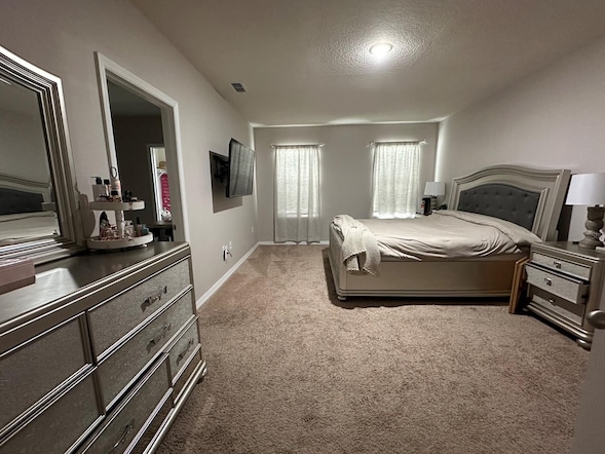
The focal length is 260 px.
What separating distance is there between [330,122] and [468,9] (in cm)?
312

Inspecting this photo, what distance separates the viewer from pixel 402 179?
5109mm

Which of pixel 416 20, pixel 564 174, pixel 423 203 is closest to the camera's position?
pixel 416 20

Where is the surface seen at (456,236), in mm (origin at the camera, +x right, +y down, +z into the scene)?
(1523, 103, 2598)

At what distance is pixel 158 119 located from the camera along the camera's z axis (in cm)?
428

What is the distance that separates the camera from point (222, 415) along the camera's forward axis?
134 centimetres

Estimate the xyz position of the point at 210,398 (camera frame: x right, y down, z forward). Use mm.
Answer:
(-528, 979, 1458)

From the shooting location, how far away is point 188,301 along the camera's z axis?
1.46 meters

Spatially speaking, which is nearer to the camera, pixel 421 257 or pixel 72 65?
pixel 72 65

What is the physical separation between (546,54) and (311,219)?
12.4ft

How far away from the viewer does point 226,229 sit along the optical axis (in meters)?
3.51

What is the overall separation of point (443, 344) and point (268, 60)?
9.40 feet

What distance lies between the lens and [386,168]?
510 cm

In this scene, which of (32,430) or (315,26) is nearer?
(32,430)

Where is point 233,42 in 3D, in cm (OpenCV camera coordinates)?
(-57, -152, 222)

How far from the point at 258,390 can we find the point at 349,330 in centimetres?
91

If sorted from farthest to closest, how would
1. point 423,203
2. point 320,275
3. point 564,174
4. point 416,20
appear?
point 423,203 → point 320,275 → point 564,174 → point 416,20

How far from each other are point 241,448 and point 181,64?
2.88 meters

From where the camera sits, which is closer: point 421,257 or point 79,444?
point 79,444

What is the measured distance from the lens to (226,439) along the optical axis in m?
1.22

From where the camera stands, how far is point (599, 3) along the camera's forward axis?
1.83 metres

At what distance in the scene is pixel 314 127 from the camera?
16.8ft

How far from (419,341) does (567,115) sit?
2524 mm
